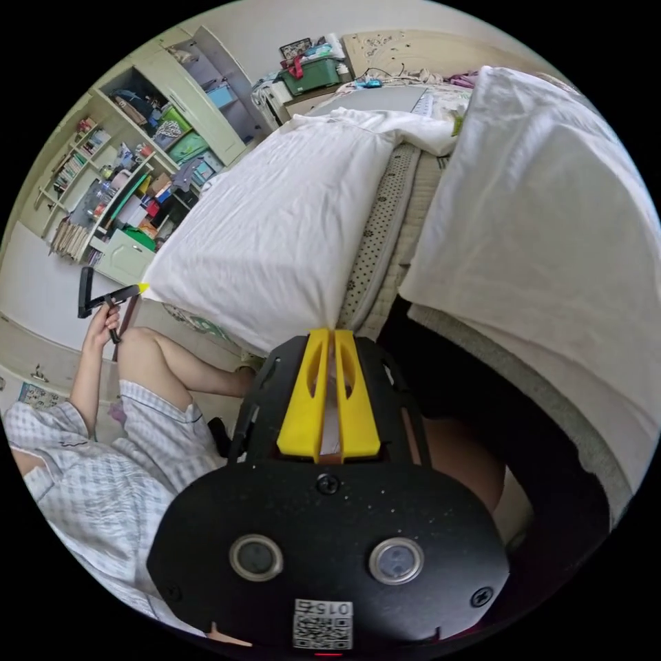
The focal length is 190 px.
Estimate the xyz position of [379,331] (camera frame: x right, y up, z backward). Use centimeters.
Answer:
(4.7, 0.3, -18.2)

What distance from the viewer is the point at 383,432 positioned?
2.45 inches

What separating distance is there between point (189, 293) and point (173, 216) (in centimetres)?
249.9

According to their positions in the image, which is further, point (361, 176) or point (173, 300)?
point (173, 300)

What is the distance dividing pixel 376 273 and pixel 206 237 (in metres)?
0.352

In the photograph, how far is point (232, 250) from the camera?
269 millimetres

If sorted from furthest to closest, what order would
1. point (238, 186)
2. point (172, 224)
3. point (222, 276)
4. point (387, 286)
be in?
1. point (172, 224)
2. point (238, 186)
3. point (222, 276)
4. point (387, 286)

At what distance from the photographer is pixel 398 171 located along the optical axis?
0.228 meters

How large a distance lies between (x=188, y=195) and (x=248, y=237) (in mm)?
2128

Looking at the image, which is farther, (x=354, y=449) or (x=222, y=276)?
(x=222, y=276)

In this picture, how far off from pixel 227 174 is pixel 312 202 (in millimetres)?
472

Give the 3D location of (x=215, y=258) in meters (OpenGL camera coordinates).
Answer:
(-0.194, 0.129, -0.285)

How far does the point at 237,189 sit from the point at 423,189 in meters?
0.413

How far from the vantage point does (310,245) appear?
215mm

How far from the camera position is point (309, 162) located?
0.299 m

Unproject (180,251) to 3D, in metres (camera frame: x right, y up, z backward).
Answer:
(-0.345, 0.191, -0.350)

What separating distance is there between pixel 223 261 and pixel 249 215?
100 mm

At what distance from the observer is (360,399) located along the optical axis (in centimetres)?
7.5

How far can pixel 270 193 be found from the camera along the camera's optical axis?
296mm

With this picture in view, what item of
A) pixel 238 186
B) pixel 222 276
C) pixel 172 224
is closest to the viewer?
pixel 222 276

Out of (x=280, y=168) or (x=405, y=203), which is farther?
(x=280, y=168)

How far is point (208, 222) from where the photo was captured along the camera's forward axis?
346 mm

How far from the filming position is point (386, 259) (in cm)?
19.3
